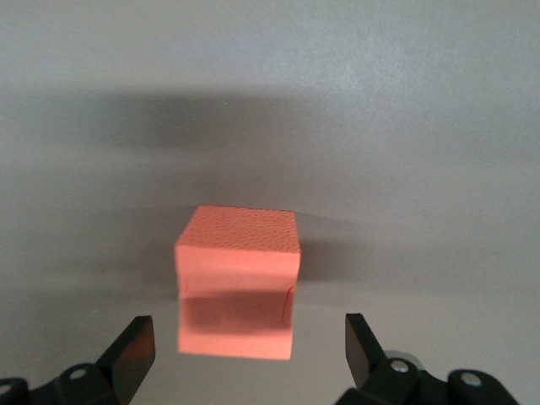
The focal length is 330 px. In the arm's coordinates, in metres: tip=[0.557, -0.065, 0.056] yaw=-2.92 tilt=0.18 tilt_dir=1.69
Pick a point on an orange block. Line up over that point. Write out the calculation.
Orange block: pixel (237, 253)
Where the gripper would land: (251, 314)
Error right in the image ≈ -0.007 m
Error up in the image ≈ 0.034 m
Image right, in the arm's axes = (cos(yaw), sin(yaw)) = (cos(-2.92), sin(-2.92)) = (-0.976, -0.220)
Image up, in the arm's axes = (-sin(yaw), cos(yaw)) = (0.220, -0.976)
Move = error right × image right + error up × image up = -0.007 × (-0.976, -0.220) + 0.034 × (0.220, -0.976) = (0.014, -0.032) m
Target = tip + move = (0.557, -0.065) + (0.014, -0.032) = (0.571, -0.097) m
Distance to move = √(0.014² + (-0.032)²) = 0.035 m
Lined up before moving (within 0.02 m)? 0.035 ≥ 0.02, so no
